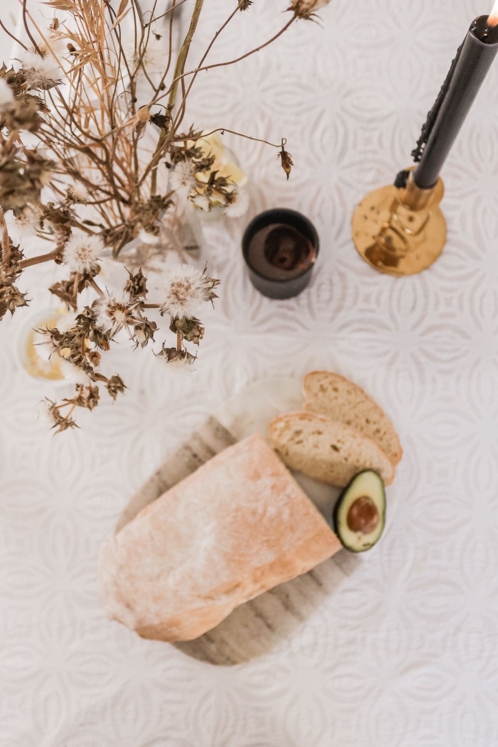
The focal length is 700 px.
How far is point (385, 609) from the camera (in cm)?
75.3
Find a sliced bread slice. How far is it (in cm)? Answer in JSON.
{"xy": [328, 448], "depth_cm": 73.5}
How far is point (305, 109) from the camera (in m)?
0.789
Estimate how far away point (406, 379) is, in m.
0.768
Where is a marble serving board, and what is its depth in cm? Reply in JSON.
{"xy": [286, 596], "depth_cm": 75.3}
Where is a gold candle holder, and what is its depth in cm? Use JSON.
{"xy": [401, 228], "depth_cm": 74.7}
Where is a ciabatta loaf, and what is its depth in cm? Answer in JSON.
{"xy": [211, 545], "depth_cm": 69.9}
